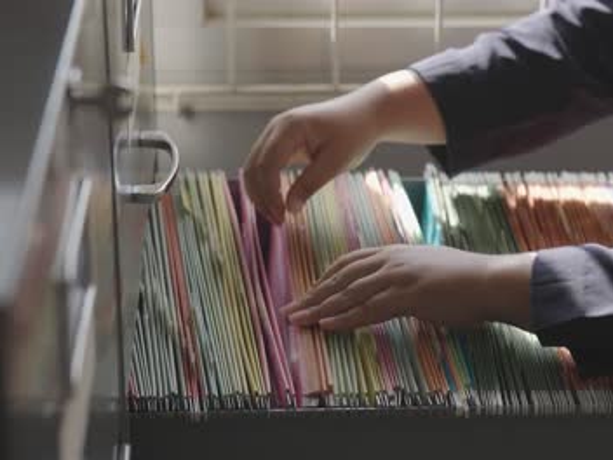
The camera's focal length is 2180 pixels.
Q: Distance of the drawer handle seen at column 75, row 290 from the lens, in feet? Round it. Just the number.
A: 4
